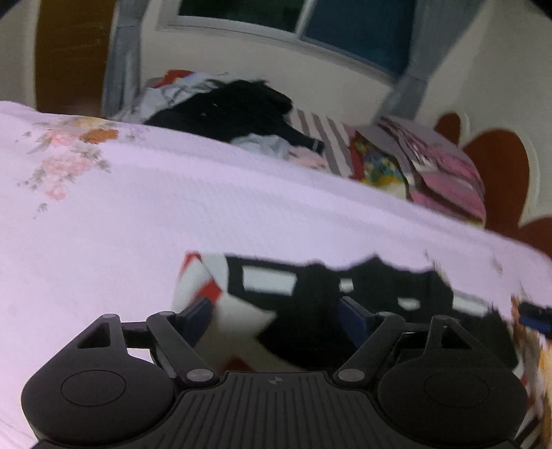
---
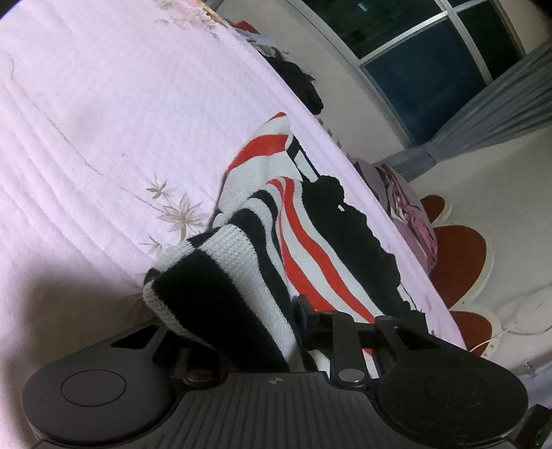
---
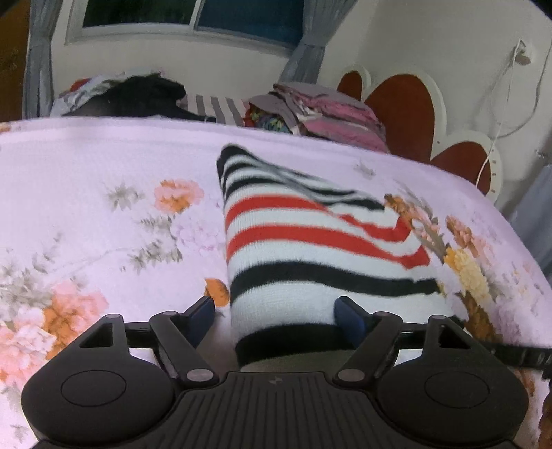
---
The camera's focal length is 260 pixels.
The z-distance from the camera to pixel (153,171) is eleven inches.
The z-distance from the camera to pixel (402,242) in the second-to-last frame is twenty inches.
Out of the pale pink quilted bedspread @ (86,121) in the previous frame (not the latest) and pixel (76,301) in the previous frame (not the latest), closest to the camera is pixel (76,301) in the previous frame (not the latest).
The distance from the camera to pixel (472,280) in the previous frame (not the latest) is forty-four inches.
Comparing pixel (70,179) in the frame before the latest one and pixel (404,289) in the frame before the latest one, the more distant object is pixel (404,289) in the frame before the latest one.
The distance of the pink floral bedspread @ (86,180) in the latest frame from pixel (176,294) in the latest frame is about eight inches.
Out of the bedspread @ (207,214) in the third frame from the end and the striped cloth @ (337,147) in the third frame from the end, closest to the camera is the bedspread.
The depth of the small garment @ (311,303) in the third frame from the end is eight inches.
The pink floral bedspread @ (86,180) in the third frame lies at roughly ten inches from the camera.
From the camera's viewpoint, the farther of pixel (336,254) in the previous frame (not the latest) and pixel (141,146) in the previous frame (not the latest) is pixel (336,254) in the previous frame (not the latest).
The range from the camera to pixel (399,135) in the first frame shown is forty inches.
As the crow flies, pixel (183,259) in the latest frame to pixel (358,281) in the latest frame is six inches.
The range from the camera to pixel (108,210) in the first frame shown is nine inches.
